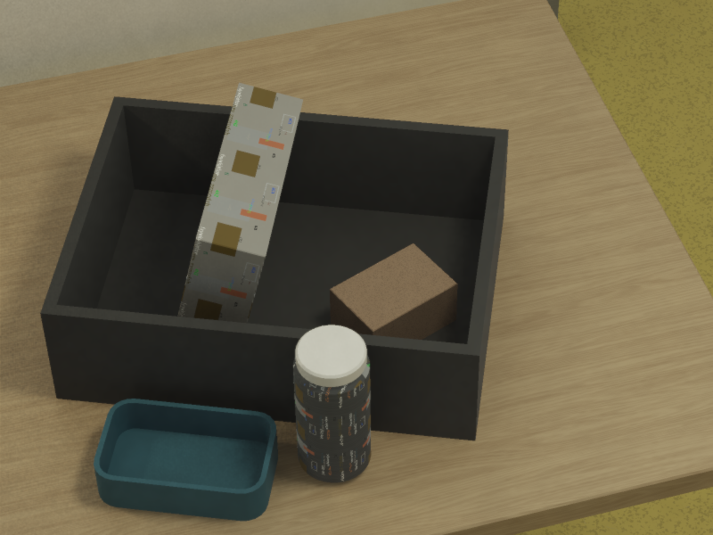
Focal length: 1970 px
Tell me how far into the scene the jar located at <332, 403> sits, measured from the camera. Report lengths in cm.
~171 cm
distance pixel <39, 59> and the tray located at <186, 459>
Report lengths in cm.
~61 cm
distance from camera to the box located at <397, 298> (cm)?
~188 cm
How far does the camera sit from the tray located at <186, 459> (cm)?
~181 cm
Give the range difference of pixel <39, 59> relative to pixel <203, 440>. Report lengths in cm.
~39 cm
